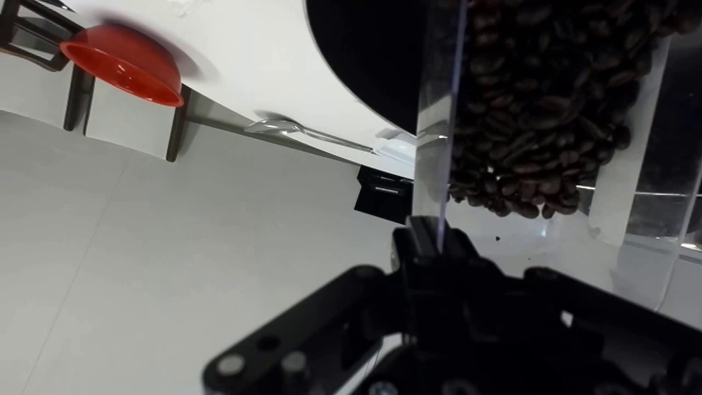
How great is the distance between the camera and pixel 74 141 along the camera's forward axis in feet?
6.006

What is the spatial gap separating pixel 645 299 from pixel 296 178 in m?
1.457

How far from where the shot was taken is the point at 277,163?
5.409 ft

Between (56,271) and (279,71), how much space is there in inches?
70.89

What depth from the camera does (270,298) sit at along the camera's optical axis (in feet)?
5.164

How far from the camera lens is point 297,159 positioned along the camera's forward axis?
163.4cm

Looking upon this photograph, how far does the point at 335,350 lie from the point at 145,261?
183.0 cm

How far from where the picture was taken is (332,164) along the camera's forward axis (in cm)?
160.3

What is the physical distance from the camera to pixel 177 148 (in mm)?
1728

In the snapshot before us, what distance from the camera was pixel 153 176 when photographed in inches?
68.53

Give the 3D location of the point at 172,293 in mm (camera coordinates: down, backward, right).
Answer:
(394, -1652, -733)

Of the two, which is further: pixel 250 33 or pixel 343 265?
pixel 343 265

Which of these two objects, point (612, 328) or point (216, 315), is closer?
point (612, 328)

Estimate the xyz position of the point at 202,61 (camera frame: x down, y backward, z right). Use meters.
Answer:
(-0.192, -0.568, -0.209)

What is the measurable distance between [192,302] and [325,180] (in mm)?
732

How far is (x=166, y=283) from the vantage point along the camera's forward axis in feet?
5.462

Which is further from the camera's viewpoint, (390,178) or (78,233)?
(78,233)
